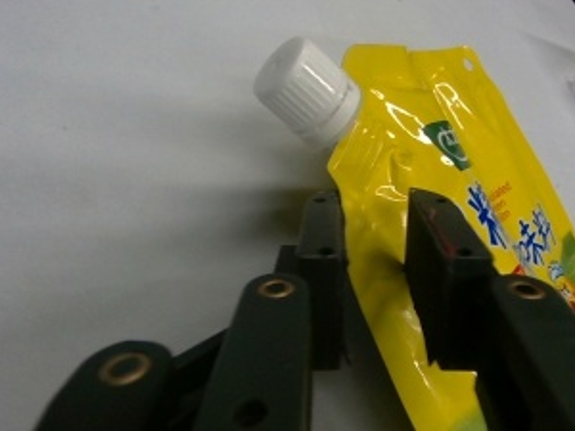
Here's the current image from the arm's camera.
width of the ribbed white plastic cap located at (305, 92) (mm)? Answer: 19
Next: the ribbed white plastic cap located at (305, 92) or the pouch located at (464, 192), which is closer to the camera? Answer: ribbed white plastic cap
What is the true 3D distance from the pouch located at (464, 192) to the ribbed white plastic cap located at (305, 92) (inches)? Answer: 2.5
